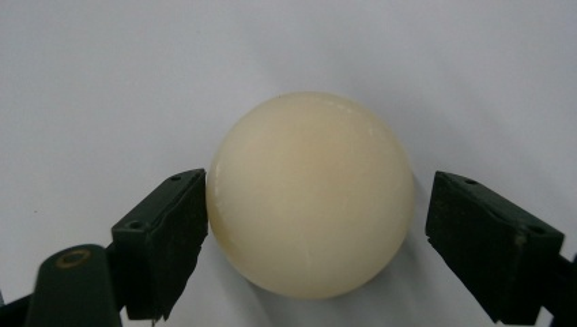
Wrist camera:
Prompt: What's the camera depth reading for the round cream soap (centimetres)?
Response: 9.1

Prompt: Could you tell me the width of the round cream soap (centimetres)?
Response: 6.2

